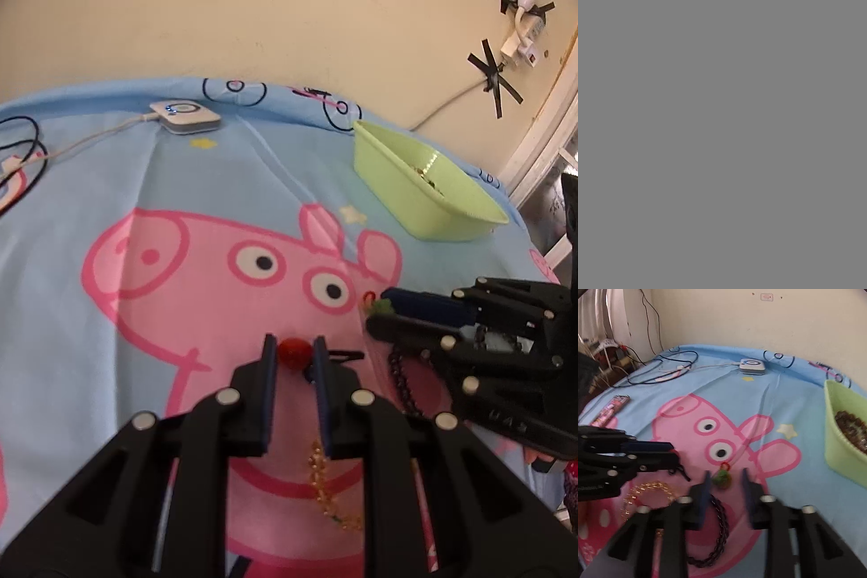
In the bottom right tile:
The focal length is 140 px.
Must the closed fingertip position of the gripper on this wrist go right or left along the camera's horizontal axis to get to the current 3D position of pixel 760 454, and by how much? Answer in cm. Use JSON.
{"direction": "right", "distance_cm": 3.7}

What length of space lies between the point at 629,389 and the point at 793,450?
40.1 centimetres

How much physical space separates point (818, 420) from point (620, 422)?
33.9cm

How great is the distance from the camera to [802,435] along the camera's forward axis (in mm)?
155

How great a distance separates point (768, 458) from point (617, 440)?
0.166 m

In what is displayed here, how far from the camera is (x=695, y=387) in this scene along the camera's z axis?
256 mm

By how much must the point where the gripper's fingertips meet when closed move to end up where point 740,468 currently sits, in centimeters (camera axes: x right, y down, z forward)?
(1.4, -0.9, 0.6)

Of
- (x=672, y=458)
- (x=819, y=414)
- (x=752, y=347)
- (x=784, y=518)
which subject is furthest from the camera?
(x=752, y=347)

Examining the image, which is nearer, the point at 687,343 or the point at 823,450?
the point at 823,450

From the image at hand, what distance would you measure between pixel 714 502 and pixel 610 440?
125 millimetres

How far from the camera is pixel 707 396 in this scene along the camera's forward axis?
22.7 centimetres

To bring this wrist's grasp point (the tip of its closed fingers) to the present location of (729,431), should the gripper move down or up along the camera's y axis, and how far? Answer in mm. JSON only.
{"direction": "up", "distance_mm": 46}

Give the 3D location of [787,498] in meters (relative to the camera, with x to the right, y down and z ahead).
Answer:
(0.060, 0.059, 0.105)

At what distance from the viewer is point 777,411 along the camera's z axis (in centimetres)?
18.9

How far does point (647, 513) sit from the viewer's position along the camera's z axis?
0.199 ft

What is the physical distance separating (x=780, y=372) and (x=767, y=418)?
0.186 meters

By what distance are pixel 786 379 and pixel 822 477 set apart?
8.93 inches

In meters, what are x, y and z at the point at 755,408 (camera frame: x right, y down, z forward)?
(0.048, -0.038, 0.196)

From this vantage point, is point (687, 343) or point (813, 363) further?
point (687, 343)

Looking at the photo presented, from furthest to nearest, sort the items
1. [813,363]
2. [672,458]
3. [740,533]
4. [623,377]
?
[623,377], [813,363], [672,458], [740,533]

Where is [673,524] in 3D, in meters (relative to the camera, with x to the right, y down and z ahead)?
(-0.025, 0.046, 0.055)

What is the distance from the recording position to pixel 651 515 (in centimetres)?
6.3

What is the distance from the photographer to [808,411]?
0.186 meters

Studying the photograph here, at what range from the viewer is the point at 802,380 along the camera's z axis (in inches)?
10.35

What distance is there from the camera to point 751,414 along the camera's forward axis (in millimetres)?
187

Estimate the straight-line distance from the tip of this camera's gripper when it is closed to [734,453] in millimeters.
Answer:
30
